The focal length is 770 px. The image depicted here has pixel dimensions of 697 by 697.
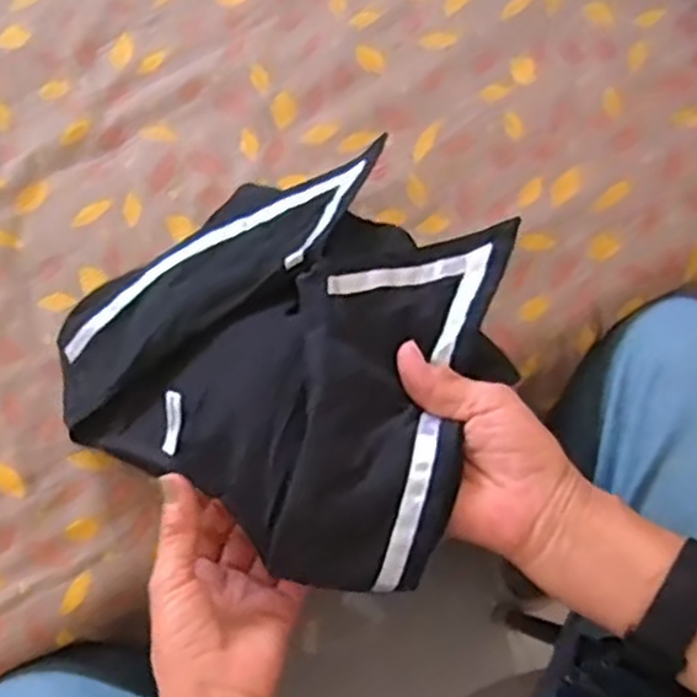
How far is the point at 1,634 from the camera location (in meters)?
0.46

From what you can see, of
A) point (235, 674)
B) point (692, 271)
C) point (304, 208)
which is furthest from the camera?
point (692, 271)

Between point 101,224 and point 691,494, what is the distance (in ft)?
1.43

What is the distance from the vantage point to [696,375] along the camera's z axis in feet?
1.72

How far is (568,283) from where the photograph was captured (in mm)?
561

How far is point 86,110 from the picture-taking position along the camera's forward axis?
1.901 feet

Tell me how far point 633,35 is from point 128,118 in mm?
373

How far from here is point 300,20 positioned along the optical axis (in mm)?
606

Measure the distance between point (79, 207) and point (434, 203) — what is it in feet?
0.83

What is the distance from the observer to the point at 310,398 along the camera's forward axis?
40.4cm

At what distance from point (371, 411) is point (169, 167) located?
26.8 centimetres

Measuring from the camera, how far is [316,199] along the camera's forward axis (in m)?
0.49

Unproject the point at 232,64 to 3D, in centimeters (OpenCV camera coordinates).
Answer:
(-8.6, -20.6, 59.3)

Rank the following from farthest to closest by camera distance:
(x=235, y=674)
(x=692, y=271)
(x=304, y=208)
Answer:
(x=692, y=271)
(x=304, y=208)
(x=235, y=674)

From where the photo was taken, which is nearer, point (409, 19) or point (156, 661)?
point (156, 661)

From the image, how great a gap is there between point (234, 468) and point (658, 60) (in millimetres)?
433

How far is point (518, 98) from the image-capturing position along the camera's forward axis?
59.6 cm

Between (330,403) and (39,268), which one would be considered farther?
(39,268)

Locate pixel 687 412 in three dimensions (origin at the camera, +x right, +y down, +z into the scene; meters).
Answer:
(0.218, 0.043, 0.513)

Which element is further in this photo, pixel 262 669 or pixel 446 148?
pixel 446 148

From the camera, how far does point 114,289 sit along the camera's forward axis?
0.50m

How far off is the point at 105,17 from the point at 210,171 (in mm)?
152

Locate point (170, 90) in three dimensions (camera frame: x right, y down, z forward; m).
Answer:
(-0.132, -0.187, 0.586)
